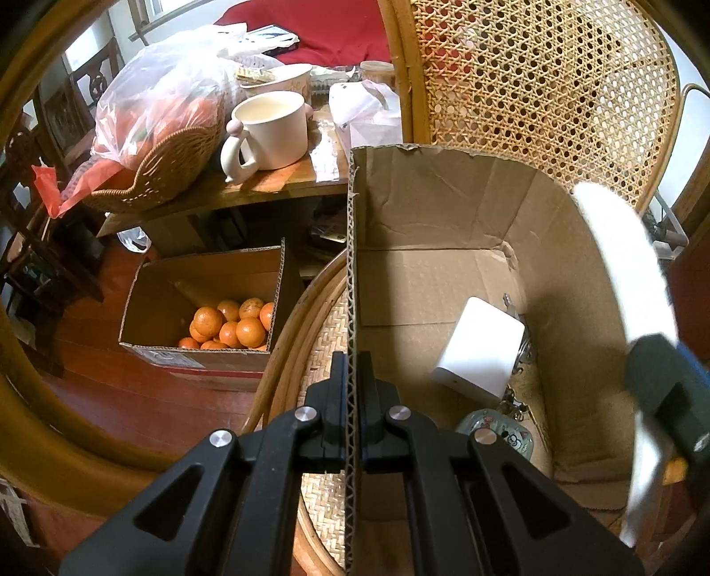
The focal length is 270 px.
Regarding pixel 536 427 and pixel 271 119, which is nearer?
pixel 536 427

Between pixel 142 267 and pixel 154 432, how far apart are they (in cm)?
52.9

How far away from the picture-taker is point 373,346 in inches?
7.78

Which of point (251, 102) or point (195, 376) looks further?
point (195, 376)

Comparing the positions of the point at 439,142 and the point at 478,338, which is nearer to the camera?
the point at 478,338

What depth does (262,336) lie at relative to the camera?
55.9 cm

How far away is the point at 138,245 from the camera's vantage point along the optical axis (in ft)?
2.102

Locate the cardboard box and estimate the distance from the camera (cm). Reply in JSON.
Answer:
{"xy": [444, 275], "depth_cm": 22.6}

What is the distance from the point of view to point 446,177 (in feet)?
0.606

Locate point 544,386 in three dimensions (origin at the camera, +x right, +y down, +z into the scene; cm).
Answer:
(15.3, 7.7, 16.7)

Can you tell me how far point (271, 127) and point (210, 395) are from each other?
678 mm

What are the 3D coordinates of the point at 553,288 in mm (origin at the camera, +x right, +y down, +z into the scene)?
(153, -1, 167)

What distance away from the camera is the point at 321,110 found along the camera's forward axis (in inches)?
16.85

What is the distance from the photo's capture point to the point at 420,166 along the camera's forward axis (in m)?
0.180

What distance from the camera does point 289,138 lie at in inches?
12.11

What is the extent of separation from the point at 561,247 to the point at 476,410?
0.134 m

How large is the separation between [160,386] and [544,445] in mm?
920

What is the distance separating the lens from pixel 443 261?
0.234 metres
